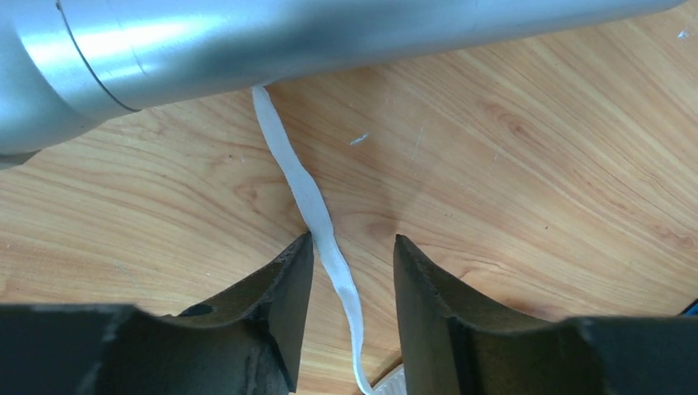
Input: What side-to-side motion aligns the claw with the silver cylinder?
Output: 0.049 m left
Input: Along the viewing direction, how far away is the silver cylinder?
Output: 0.071 m
